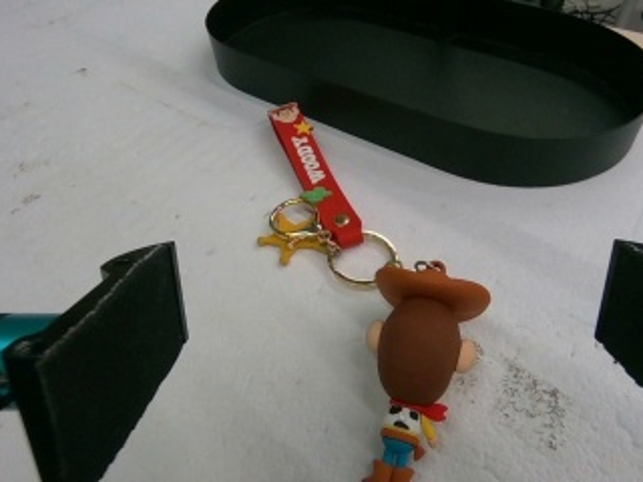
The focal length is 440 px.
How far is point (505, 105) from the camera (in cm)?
26.7
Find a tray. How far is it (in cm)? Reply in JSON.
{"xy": [521, 161], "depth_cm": 20.7}
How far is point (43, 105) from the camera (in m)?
0.290
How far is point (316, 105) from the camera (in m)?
0.254
